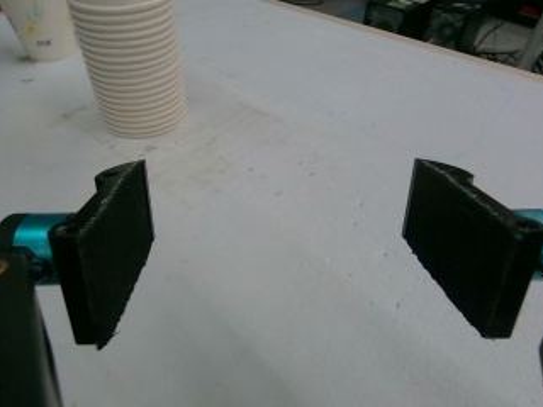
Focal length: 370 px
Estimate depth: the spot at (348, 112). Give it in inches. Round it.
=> 13 inches
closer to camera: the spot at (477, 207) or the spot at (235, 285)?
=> the spot at (477, 207)
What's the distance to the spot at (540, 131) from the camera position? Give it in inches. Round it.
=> 13 inches
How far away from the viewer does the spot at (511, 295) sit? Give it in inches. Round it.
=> 3 inches
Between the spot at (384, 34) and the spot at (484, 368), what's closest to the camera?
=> the spot at (484, 368)
